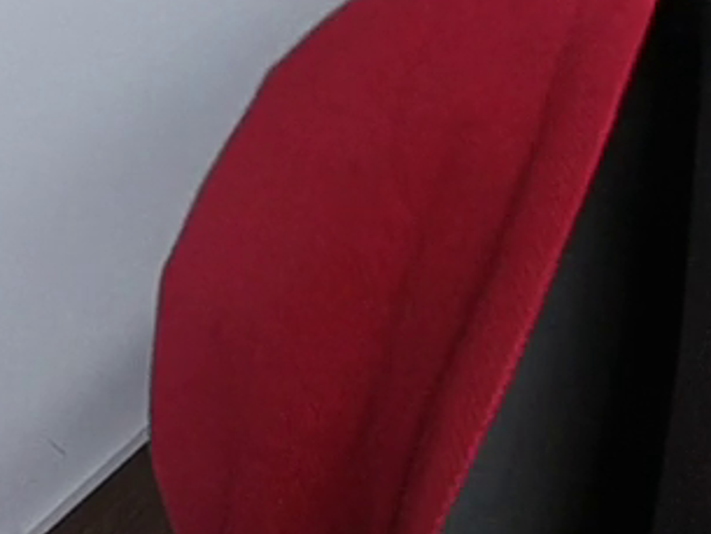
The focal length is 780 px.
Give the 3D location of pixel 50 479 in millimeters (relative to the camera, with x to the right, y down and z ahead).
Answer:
(-279, 199, 670)

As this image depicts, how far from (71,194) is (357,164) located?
19.97 inches

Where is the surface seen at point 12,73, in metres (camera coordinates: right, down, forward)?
(-0.264, -0.142, 0.550)

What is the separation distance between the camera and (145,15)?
1.964 ft

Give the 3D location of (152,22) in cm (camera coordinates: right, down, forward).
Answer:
(-16.8, -19.7, 60.5)

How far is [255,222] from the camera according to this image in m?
0.171

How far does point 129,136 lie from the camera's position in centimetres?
62.5

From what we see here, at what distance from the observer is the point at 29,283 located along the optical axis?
0.609m

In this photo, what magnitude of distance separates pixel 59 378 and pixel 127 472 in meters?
0.101

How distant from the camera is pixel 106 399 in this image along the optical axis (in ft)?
2.240

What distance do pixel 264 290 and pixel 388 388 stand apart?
43 mm

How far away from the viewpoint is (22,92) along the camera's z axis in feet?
1.829

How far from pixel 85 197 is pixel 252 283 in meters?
0.499

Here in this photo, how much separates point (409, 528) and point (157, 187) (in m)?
0.595

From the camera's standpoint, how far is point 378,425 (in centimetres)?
12.4

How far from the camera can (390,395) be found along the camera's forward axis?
0.411 feet

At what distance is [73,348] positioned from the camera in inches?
25.59
